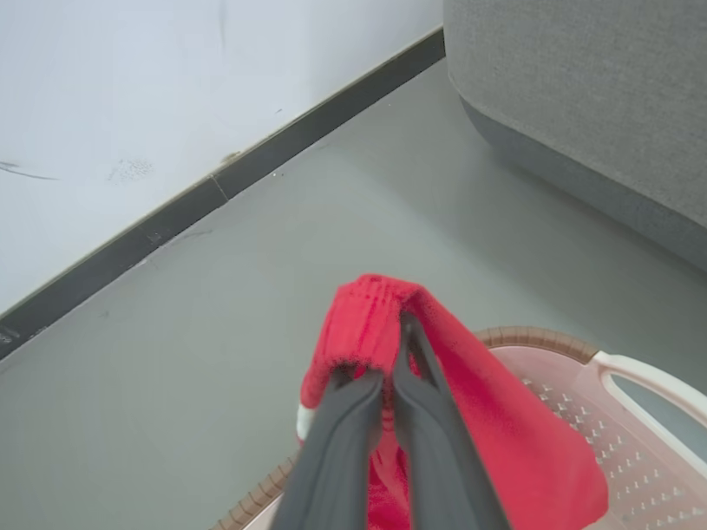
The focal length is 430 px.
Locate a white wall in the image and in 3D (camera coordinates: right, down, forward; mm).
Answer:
(58,95), at (-316, -181, 487)

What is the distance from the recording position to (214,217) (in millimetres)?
663

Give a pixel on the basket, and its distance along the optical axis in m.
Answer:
(696,402), 0.171 m

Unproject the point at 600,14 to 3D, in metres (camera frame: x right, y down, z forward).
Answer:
(0.168, -0.172, 0.279)

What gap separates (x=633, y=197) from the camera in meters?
0.33

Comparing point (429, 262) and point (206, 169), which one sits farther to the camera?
point (206, 169)

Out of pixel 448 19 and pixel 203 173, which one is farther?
pixel 203 173

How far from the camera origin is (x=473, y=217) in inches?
21.57

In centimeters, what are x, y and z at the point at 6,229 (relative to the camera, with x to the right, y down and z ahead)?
(-41.0, -4.1, 52.9)

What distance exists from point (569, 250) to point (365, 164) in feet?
1.05

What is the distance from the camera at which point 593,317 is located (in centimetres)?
42.9

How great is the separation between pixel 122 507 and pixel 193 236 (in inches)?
14.27

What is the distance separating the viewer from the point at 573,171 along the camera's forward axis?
377 mm

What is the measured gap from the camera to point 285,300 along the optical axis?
1.786 ft

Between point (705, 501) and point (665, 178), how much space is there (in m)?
0.22

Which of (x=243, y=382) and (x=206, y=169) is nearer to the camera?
(x=243, y=382)

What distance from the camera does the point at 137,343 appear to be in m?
0.56

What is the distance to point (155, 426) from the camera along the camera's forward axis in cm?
48.6

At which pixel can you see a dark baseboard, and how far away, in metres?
[186, 207], 0.643 metres

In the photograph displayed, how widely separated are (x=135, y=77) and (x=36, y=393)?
1.348 ft

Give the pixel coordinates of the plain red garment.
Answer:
[526, 459]
